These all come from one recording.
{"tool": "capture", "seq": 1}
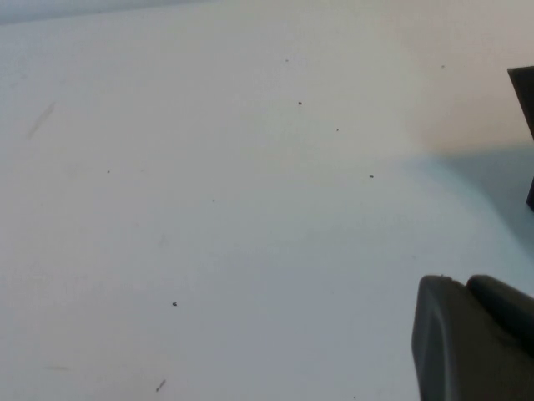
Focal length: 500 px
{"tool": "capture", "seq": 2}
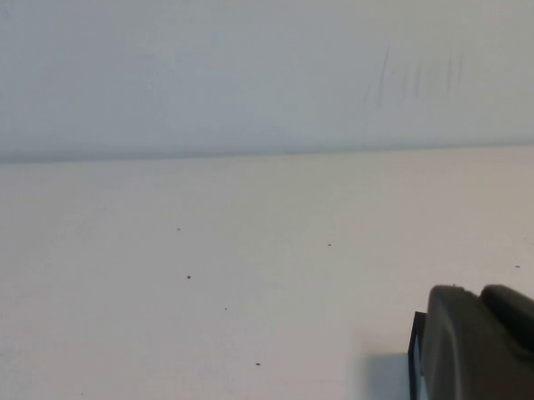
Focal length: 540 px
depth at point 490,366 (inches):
3
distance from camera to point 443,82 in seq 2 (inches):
26
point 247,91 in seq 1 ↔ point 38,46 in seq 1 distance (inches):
13
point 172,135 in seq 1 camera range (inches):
18
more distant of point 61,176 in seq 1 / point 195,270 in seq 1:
point 61,176 in seq 1
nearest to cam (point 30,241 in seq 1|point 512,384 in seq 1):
point 512,384 in seq 1
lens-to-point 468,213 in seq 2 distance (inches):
23
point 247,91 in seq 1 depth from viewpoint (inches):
19
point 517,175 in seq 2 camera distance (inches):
26
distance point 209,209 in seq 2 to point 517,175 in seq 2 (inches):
15
